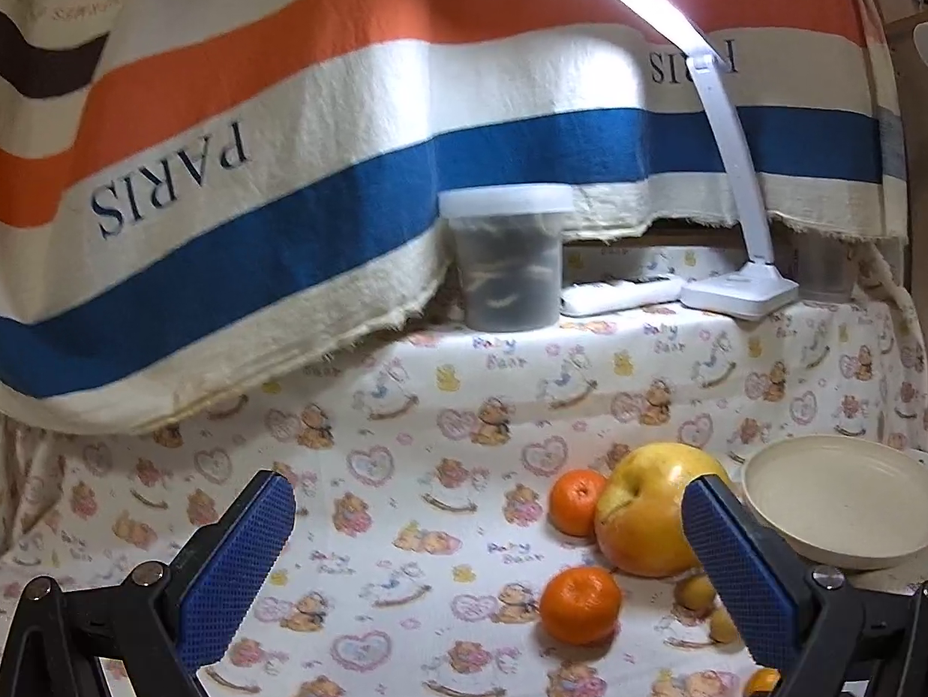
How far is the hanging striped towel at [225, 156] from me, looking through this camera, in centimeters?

About 25 cm from the camera.

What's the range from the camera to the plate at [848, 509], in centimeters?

About 27 cm.

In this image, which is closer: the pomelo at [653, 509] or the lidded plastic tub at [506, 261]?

The pomelo, it seems.

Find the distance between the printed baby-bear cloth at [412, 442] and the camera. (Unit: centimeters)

33 cm.

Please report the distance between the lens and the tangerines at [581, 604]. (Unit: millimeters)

The tangerines at [581, 604] sits about 206 mm away.

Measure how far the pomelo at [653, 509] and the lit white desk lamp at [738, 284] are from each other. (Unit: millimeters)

About 239 mm.

